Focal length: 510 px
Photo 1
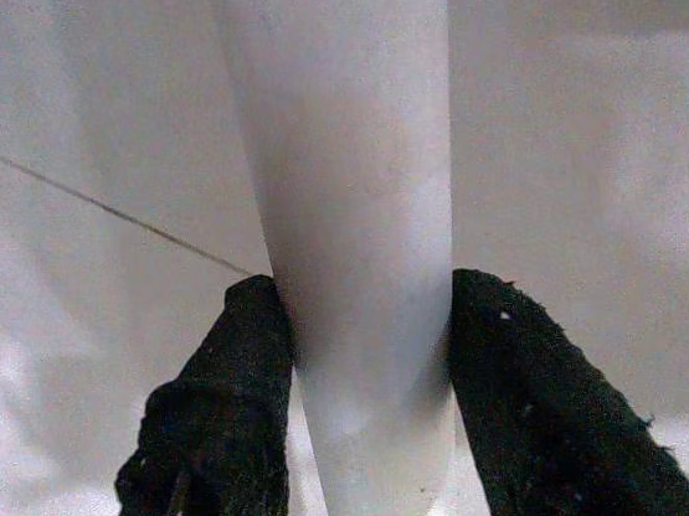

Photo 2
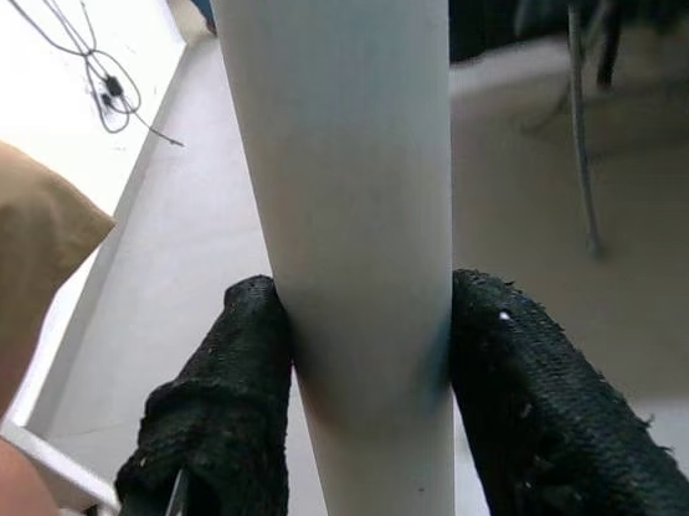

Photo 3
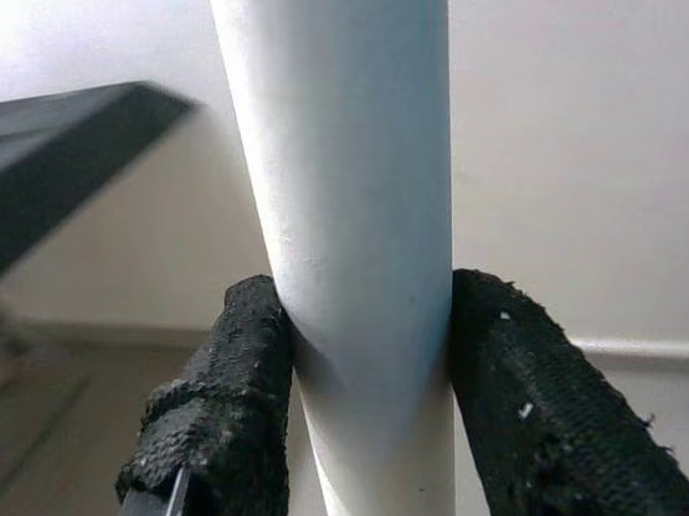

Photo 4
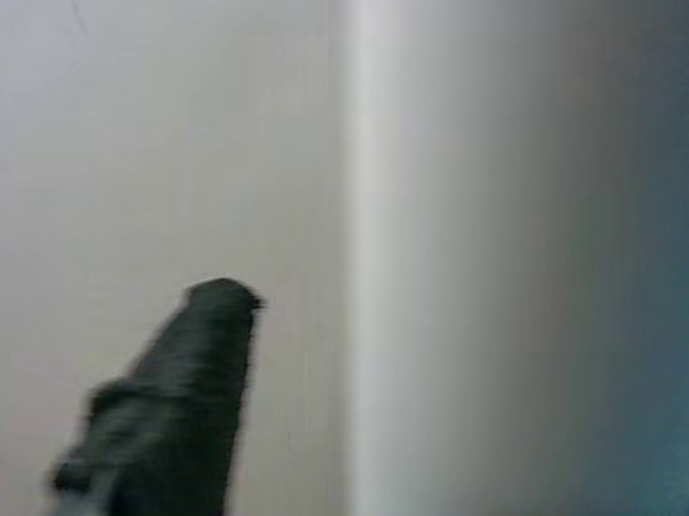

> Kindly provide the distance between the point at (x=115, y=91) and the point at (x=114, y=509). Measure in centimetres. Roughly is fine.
59 centimetres
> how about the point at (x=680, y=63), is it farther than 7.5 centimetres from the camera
yes
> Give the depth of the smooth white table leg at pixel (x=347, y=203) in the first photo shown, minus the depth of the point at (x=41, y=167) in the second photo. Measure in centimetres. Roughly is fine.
-32 centimetres
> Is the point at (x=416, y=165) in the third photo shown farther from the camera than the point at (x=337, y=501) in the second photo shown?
no
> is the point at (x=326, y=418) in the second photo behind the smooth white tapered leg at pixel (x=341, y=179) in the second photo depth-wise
yes
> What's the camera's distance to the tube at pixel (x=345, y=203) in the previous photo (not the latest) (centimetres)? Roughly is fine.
7 centimetres
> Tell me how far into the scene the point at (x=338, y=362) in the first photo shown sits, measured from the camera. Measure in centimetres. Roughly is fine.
8 centimetres
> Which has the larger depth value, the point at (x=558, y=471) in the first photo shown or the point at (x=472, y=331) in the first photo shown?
the point at (x=472, y=331) in the first photo shown
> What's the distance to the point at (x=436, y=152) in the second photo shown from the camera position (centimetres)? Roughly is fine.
7 centimetres
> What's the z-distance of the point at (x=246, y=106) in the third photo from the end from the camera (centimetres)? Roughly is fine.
7 centimetres
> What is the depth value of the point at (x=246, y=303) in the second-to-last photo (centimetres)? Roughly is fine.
9 centimetres
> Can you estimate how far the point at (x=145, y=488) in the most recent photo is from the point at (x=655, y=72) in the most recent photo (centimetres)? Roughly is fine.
17 centimetres
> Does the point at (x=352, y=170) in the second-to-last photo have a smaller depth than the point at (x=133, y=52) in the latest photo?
yes
